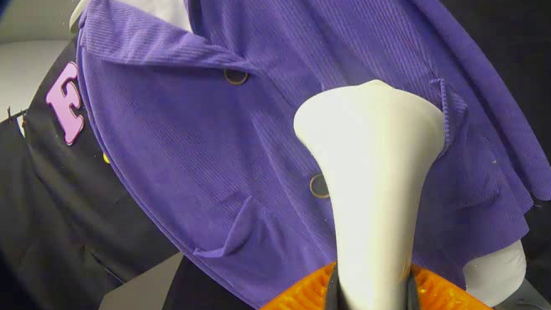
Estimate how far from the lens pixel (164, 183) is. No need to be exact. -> Around 26 centimeters
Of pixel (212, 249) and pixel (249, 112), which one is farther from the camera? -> Pixel (212, 249)
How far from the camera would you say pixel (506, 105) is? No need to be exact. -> Around 17 centimeters
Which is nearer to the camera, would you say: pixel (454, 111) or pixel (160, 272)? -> Pixel (454, 111)
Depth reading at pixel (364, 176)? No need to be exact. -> Around 12 centimeters
